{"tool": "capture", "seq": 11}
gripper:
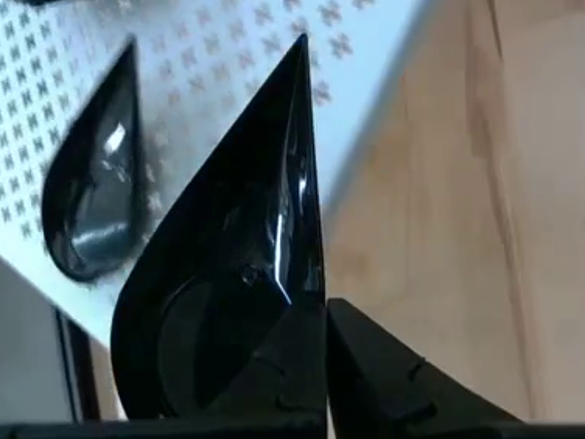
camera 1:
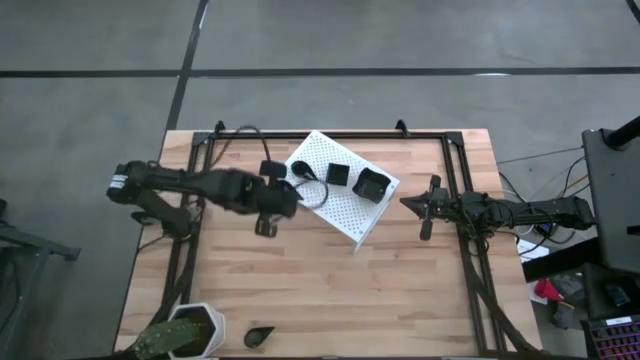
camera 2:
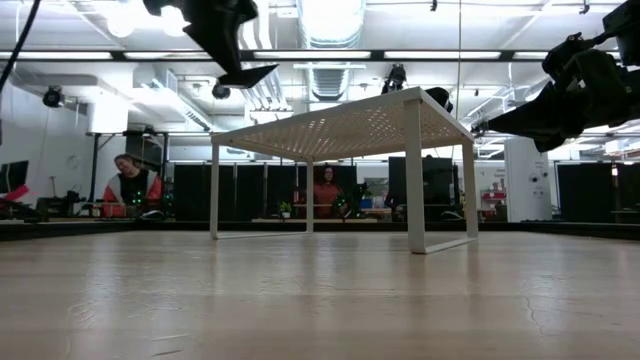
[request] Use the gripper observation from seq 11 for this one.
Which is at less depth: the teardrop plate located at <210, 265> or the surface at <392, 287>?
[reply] The teardrop plate located at <210, 265>
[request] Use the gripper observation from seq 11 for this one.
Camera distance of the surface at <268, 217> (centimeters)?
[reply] Around 12.4cm
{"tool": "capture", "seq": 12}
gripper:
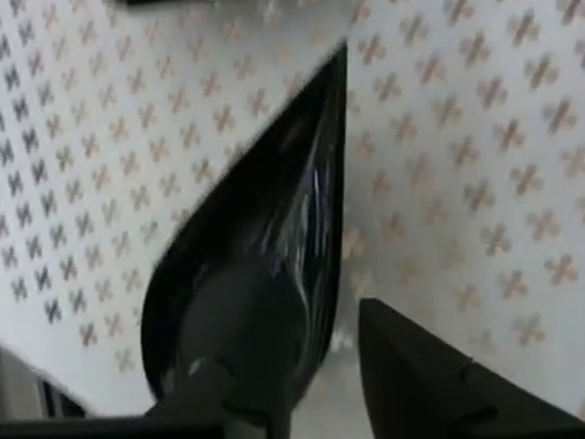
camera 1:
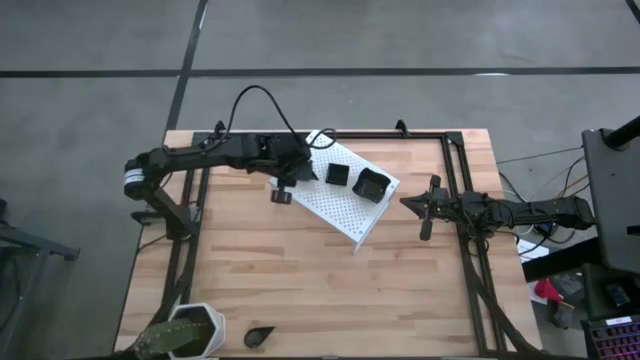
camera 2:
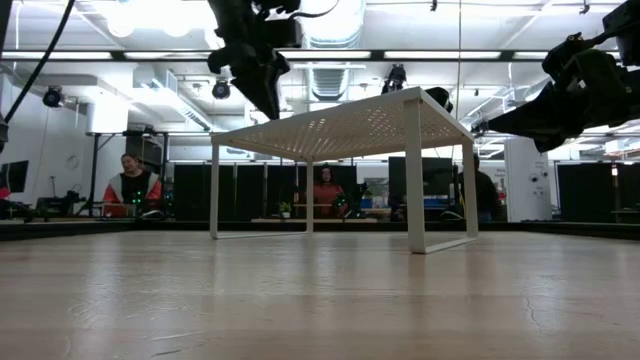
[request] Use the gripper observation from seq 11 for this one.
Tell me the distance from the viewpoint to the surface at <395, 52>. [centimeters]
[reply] Around 15.9cm
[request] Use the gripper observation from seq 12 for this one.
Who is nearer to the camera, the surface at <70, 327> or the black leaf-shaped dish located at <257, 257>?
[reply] The black leaf-shaped dish located at <257, 257>
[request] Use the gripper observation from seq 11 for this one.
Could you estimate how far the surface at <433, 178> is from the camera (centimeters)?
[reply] Around 30.8cm
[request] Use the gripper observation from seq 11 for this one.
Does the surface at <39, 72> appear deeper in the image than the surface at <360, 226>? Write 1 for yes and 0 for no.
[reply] 0
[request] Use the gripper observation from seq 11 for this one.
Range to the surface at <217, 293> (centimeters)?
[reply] Around 12.7cm
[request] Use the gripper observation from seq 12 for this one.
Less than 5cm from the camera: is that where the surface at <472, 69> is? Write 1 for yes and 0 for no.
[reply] 0
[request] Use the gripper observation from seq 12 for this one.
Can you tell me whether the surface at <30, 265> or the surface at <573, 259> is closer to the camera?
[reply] The surface at <573, 259>
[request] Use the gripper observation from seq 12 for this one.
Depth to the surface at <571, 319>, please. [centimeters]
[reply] Around 11.9cm
